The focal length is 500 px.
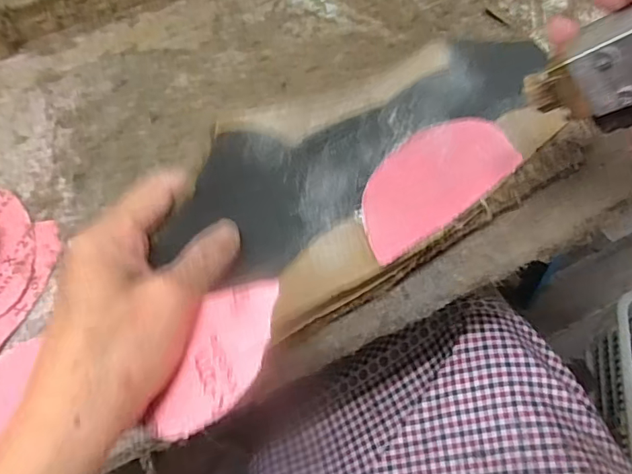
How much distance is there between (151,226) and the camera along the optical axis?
0.25 m

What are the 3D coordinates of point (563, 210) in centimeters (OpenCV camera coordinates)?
(18.8, -2.0, 37.2)

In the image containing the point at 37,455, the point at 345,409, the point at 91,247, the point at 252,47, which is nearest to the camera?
the point at 37,455

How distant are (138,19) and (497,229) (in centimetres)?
44.2

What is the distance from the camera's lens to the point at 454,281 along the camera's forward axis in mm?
354

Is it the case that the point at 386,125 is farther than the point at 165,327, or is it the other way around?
the point at 386,125

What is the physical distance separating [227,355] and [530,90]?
20.4cm

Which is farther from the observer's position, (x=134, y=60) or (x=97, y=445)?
(x=134, y=60)

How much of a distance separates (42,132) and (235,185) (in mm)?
295

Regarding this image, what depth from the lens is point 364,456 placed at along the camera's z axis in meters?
0.52

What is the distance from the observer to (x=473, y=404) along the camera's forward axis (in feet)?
1.57

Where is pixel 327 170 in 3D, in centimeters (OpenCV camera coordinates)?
(0.7, -4.0, 30.1)

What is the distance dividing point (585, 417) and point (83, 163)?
0.50 m

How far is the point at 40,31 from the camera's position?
1.764 ft

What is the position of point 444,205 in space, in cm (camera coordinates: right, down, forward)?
(8.6, -2.1, 33.2)

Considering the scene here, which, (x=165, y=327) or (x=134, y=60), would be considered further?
(x=134, y=60)

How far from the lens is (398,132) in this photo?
327 mm

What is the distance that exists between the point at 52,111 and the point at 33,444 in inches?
14.59

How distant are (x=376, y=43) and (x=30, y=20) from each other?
0.36 meters

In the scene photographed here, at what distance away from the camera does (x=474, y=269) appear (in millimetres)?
355

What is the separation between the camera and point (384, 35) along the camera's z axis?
488mm

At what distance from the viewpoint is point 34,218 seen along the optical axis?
415 mm

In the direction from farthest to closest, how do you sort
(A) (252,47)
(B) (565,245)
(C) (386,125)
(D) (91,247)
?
(A) (252,47) → (B) (565,245) → (C) (386,125) → (D) (91,247)
